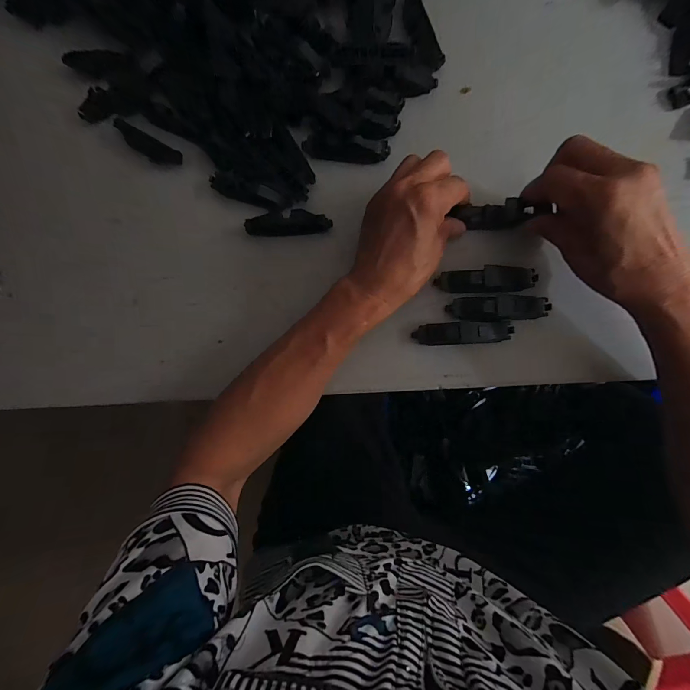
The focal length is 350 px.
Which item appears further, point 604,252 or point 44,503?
point 44,503

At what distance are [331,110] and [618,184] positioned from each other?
0.777 feet

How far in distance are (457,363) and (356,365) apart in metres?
0.089

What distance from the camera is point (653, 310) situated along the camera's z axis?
0.224 m

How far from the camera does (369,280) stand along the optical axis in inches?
10.34

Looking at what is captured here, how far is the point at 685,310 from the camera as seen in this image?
0.215m

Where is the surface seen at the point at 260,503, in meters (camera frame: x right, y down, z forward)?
(-0.123, 0.230, 0.500)

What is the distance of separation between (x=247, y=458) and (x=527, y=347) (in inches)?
10.19

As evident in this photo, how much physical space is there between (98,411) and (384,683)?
0.422 m

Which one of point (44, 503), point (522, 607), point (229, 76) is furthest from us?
point (44, 503)

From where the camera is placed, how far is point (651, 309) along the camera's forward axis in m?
0.225

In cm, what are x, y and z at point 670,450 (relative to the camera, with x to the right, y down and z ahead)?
(24.2, 7.8, 25.8)

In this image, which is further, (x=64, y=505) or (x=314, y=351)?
(x=64, y=505)

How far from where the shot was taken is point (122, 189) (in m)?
0.337

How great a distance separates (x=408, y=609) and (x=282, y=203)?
33.9cm

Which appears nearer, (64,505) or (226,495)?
(226,495)

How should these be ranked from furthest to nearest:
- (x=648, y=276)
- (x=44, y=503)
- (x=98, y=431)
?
(x=98, y=431) → (x=44, y=503) → (x=648, y=276)

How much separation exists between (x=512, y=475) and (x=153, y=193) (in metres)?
0.648

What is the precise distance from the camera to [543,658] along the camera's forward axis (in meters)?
0.213

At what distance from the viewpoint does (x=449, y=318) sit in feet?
1.000

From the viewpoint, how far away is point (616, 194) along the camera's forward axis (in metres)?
0.204

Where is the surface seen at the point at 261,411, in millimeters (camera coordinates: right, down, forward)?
(-66, 52, 274)

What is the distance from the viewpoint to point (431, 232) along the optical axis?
248 millimetres
